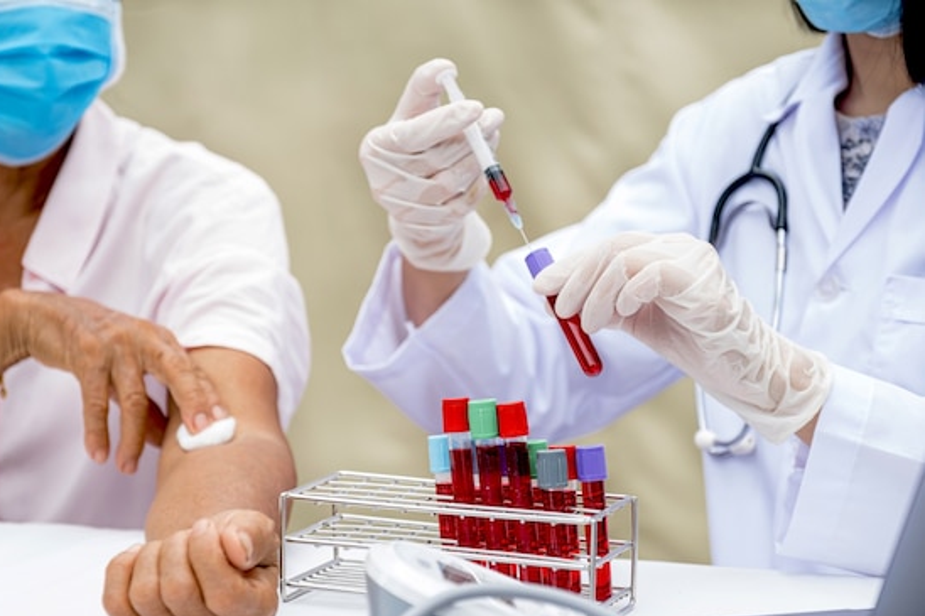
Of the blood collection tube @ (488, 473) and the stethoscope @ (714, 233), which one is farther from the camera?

the stethoscope

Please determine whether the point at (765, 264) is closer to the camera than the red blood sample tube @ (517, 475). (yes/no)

no

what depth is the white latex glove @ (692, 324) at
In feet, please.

4.3 ft

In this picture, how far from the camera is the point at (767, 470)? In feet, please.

5.1 ft

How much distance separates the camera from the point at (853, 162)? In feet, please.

5.1 ft

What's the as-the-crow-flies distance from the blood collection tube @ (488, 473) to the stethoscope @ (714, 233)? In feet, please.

1.5 ft

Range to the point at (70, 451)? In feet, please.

5.5 ft

